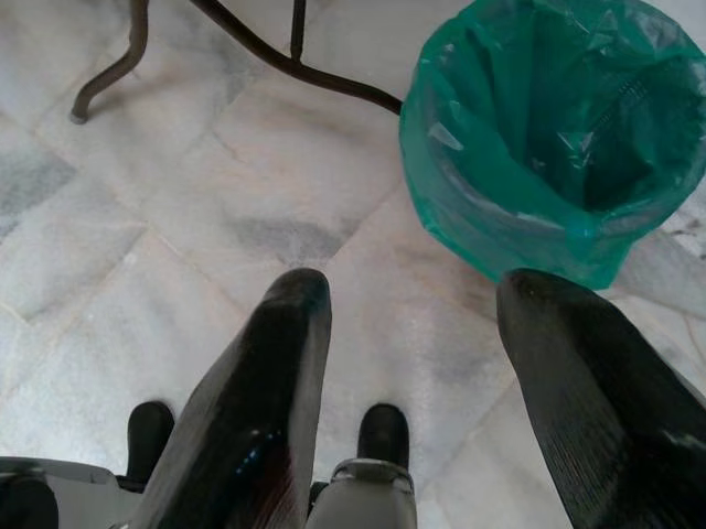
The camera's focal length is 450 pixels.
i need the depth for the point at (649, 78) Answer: 45.5 cm.
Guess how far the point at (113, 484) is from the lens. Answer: 38.1 cm.
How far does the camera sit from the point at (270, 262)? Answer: 70.4 cm.
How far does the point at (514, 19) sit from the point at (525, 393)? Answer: 47.3 cm.
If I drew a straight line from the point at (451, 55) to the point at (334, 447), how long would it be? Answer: 52.9 cm.
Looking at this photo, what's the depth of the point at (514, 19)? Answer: 45.2 cm.
